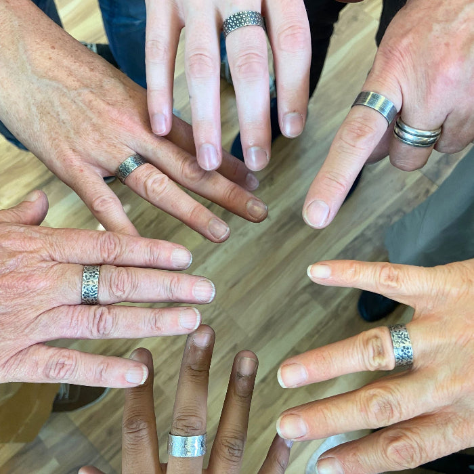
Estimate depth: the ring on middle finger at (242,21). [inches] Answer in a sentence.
The depth at the ring on middle finger at (242,21) is 13.0 inches.
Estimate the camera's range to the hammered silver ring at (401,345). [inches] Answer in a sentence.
From the lens, the hammered silver ring at (401,345) is about 12.1 inches away.
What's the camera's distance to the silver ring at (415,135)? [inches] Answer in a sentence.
By my estimate, the silver ring at (415,135) is 13.0 inches from the camera.
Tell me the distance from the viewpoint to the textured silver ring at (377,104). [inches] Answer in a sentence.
From the viewpoint of this photo, the textured silver ring at (377,104) is 12.4 inches away.
